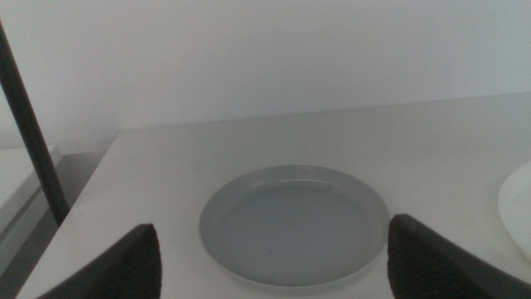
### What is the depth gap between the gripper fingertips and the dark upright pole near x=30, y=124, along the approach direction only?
27.9 centimetres.

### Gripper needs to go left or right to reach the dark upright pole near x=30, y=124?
Left.

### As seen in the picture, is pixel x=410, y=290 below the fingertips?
Yes.

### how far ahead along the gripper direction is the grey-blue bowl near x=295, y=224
22.9 centimetres.

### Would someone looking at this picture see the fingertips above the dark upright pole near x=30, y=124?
No.

